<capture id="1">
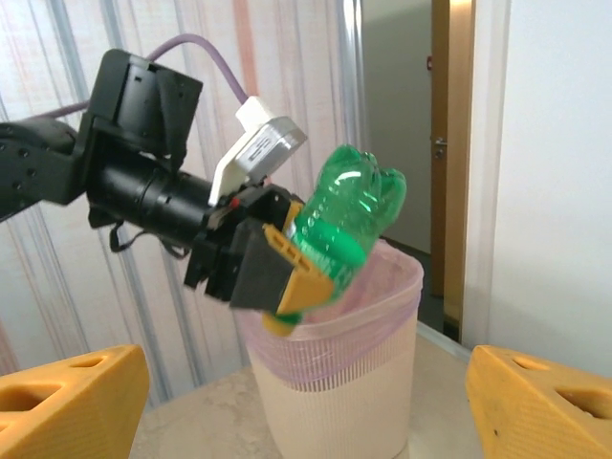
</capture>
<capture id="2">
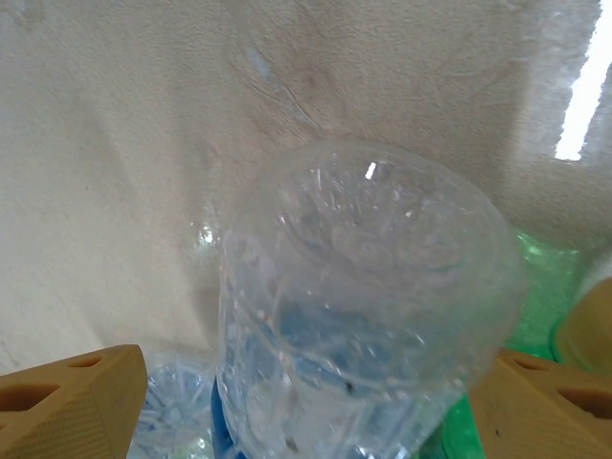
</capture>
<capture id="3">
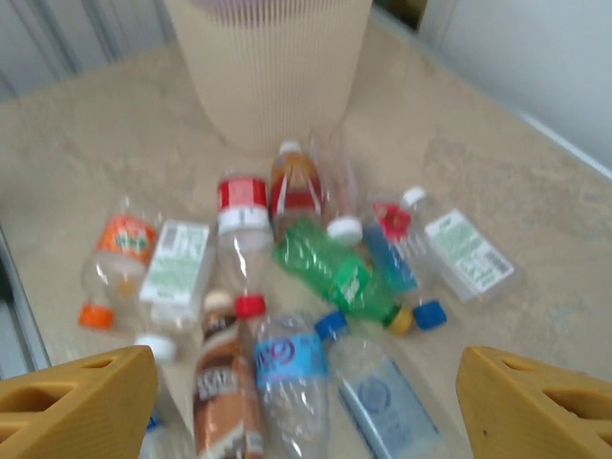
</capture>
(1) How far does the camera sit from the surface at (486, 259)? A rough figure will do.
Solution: 41 cm
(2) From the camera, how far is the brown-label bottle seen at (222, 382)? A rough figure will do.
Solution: 32 cm
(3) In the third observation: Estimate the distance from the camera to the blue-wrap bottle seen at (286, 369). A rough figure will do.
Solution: 34 cm
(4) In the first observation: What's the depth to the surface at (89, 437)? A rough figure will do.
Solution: 7 cm
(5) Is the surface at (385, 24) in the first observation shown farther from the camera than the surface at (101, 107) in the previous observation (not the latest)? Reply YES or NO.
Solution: YES
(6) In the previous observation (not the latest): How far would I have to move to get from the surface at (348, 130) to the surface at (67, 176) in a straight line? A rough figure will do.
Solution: 10 cm
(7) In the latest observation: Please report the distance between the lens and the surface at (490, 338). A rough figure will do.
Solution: 41 cm
